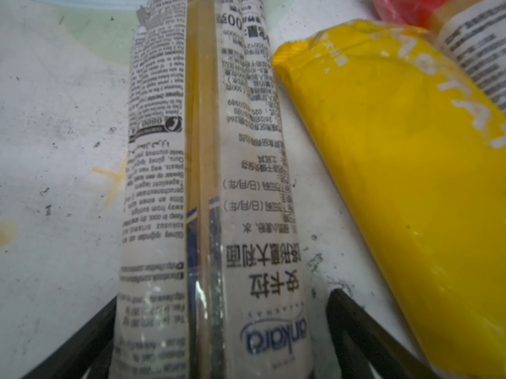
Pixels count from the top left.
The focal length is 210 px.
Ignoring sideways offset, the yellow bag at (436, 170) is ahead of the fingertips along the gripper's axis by 1.5 centimetres.
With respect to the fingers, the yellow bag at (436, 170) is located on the right.
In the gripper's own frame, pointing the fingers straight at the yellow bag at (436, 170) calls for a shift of 8.2 centimetres to the right and 5.4 centimetres up.
